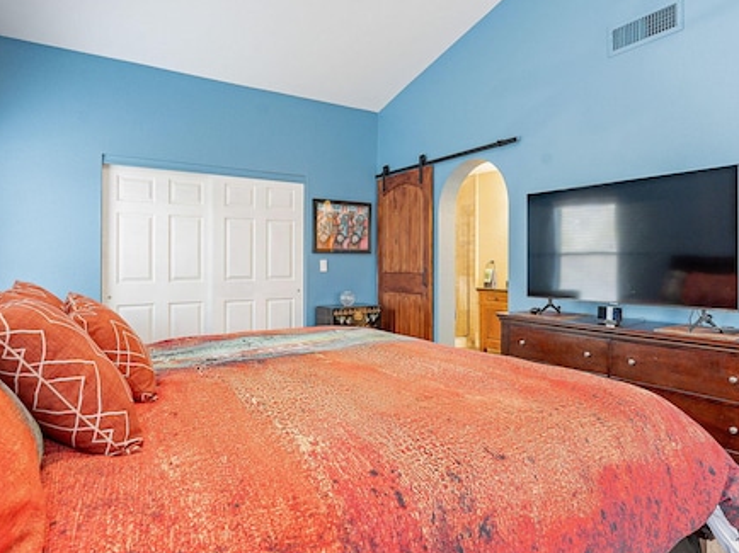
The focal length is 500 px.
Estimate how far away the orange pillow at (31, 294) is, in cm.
174.0
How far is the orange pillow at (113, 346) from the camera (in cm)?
154.5
